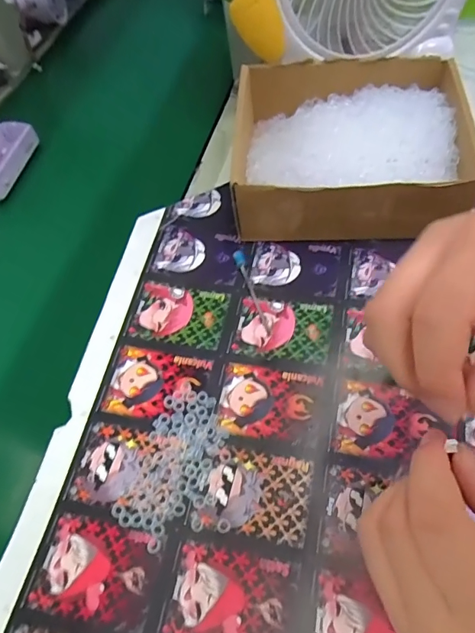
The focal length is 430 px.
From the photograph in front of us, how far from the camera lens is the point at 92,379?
359 millimetres

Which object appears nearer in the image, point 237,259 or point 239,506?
point 239,506

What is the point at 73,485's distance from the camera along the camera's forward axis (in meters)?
0.32

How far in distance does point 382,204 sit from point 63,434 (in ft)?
1.04

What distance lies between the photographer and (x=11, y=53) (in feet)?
2.02

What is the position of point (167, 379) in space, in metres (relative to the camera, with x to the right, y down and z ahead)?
(-0.057, 0.052, 0.354)

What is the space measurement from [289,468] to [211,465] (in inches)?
2.24

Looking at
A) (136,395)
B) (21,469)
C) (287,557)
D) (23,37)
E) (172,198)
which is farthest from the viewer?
(21,469)

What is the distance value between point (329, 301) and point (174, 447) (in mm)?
176

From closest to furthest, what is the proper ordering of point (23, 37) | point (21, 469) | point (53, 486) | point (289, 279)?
1. point (53, 486)
2. point (289, 279)
3. point (23, 37)
4. point (21, 469)

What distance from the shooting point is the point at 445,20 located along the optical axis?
0.45 m

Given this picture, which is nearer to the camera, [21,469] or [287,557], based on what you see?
[287,557]

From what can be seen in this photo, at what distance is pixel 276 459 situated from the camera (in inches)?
12.32

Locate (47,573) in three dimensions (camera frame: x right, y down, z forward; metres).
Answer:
(-0.127, 0.172, 0.291)

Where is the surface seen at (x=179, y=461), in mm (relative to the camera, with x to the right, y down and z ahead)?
(-43, 107, 317)

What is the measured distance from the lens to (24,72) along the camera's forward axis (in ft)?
2.04

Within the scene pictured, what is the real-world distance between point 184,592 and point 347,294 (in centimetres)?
25.7

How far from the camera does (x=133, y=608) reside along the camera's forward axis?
275 mm

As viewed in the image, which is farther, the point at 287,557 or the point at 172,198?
the point at 172,198

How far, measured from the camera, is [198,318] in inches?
14.97

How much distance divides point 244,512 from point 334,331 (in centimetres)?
15.7

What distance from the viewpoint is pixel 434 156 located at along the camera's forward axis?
375mm

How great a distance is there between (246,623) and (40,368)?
3.168 ft
